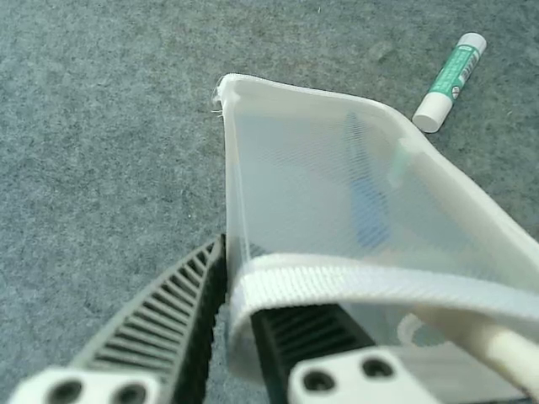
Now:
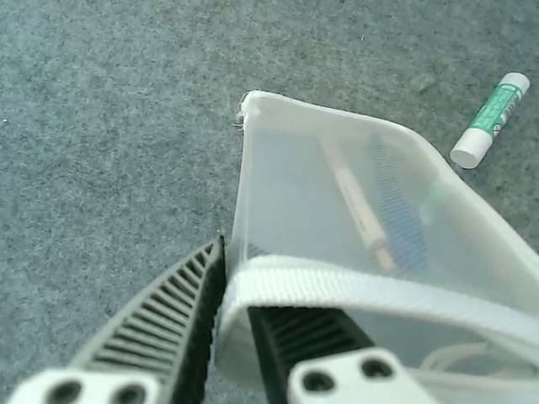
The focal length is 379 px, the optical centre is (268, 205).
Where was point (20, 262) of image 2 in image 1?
out of view
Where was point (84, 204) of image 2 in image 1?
[53, 201]
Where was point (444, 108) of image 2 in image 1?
[404, 75]
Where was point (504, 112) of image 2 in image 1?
[462, 73]
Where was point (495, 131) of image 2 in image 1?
[454, 93]
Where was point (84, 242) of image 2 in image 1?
[57, 239]
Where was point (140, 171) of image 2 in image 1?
[106, 163]
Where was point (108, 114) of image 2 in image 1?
[68, 109]
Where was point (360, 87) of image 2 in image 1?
[320, 60]
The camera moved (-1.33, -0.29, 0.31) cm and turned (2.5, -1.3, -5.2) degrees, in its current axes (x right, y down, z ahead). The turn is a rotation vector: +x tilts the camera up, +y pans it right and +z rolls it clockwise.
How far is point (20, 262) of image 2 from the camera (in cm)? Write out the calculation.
Same point in image 1: out of view, so can't triangulate
Estimated depth: about 22.6 cm
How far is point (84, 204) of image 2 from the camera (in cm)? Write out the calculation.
Same point in image 1: (53, 201)
Lens distortion: small
Corrected for the turn = (53, 201) rotated by (-2.5, 1.3, 5.2) degrees = (65, 199)
Disparity in x = 65 - 84 = -19 px
Pixels from centre = 65 - 268 = -203 px
Depth = (focal length * move right - pixels from centre * move ahead) / disparity = (379 * (-1.33) - (-203) * 0.31) / (-19) = (-504.07 - (-62.93)) / (-19) = -441.14 / (-19) = 23.2 cm
